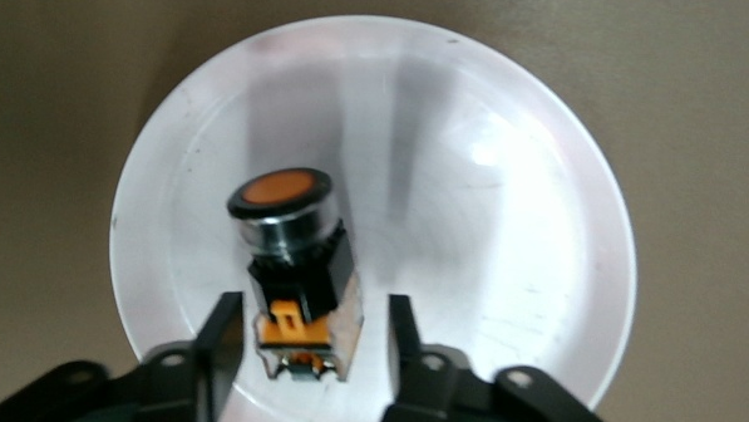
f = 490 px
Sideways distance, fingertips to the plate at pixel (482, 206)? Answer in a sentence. With respect to the gripper tips, the lateral displacement of the plate at pixel (482, 206) is 59 millimetres to the right.
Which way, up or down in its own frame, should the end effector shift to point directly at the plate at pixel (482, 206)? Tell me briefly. Shift up.
